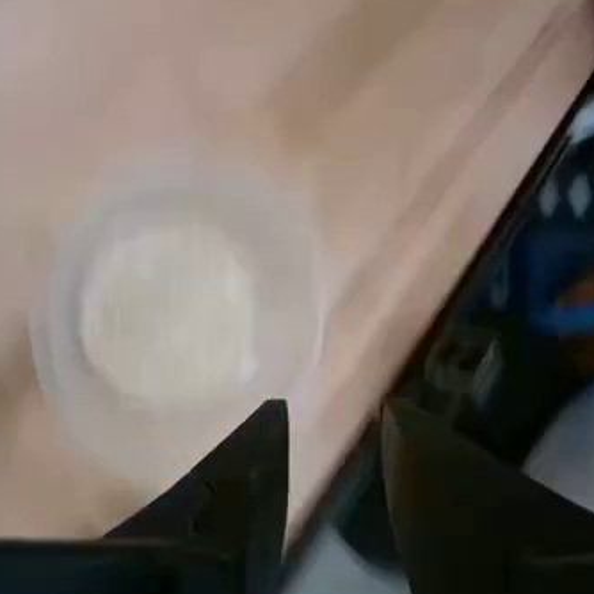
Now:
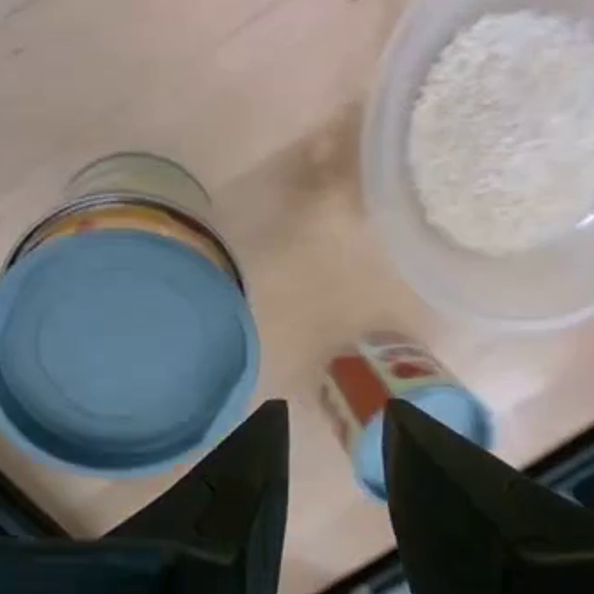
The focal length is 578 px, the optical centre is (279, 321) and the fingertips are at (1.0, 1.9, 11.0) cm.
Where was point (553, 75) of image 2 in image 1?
[184, 268]
